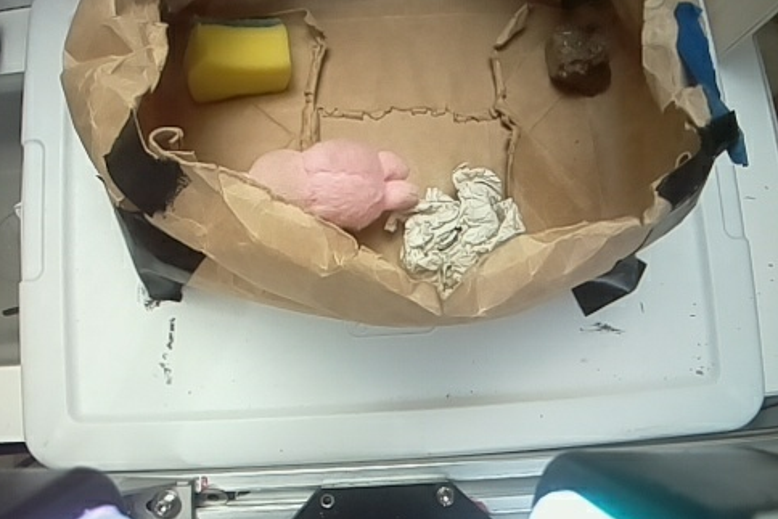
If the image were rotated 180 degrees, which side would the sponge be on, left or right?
right
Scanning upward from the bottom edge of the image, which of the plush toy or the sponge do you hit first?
the plush toy
